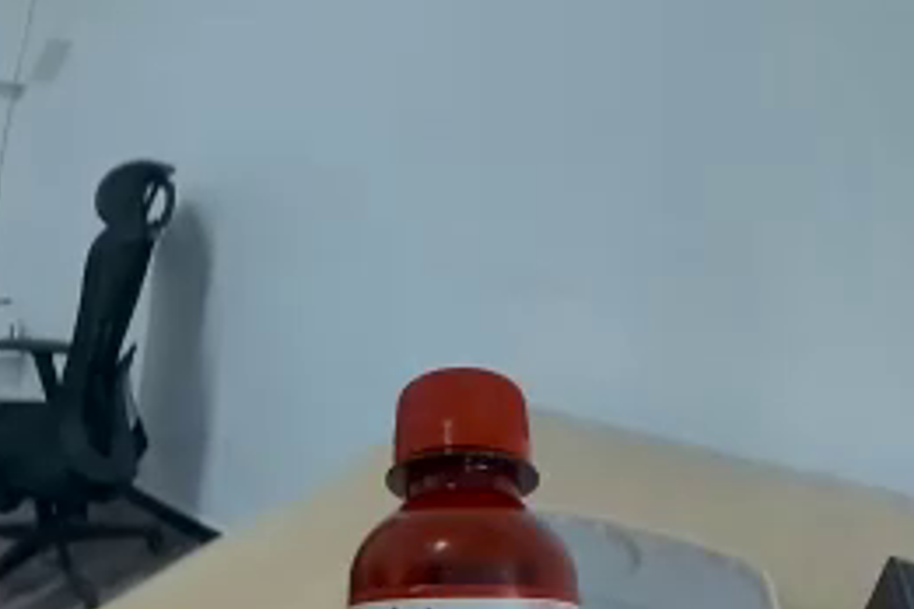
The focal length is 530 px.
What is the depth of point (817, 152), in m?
0.780
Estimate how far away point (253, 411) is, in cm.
137.3
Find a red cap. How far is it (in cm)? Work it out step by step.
Location: (453, 411)
Edges: (396, 431), (525, 427)
Span in pixels = √((525 - 396)² + (431 - 427)²) = 129 px
Actual span ≈ 2.6 cm
Depth = focal length · actual span / span in pixels = 530 · 2.6 / 129 = 10.7 cm
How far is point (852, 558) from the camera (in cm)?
56.9
